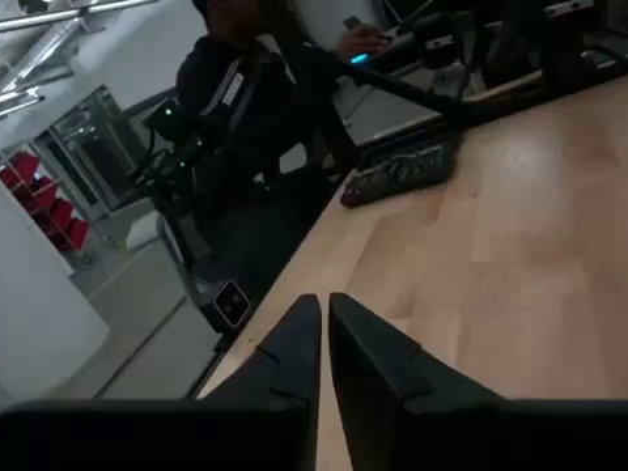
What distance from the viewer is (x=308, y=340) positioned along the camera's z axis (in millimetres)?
77

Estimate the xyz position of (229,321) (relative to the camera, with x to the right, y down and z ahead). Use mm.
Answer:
(-96, 97, 473)

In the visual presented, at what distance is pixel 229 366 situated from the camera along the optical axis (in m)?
0.43

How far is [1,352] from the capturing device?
216.4 cm

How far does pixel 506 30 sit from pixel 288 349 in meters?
0.52

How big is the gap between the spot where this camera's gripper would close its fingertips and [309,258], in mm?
456

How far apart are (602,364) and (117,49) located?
225.74 inches

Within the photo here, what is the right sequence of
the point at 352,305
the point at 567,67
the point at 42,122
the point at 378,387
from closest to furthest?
the point at 378,387, the point at 352,305, the point at 567,67, the point at 42,122

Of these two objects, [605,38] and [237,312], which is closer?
[237,312]

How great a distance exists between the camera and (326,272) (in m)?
0.51

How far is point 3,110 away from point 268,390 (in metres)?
5.76

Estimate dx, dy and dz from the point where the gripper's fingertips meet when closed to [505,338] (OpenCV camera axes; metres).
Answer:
(0.131, 0.053, 0.196)

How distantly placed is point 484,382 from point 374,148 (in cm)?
55.8

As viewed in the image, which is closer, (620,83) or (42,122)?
(620,83)

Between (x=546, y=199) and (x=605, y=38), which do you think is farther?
(x=605, y=38)

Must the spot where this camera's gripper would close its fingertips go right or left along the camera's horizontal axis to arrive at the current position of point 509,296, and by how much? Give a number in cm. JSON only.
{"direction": "right", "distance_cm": 14.8}

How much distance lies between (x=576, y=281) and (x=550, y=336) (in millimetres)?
57

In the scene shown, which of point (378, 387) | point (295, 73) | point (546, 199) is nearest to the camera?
point (378, 387)

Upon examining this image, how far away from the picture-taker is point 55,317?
2.43 metres

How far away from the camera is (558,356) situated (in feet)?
0.90

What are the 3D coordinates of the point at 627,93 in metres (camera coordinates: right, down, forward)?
(0.383, -0.174, 0.546)

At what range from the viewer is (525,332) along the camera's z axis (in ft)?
0.99

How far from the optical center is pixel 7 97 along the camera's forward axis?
4456 millimetres

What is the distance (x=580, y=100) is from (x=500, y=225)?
0.29 meters

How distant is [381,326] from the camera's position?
8.6 centimetres

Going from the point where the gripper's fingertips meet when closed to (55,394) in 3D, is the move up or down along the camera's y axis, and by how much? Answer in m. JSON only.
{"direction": "down", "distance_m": 0.901}

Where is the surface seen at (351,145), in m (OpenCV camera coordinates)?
(0.067, -0.165, 0.795)
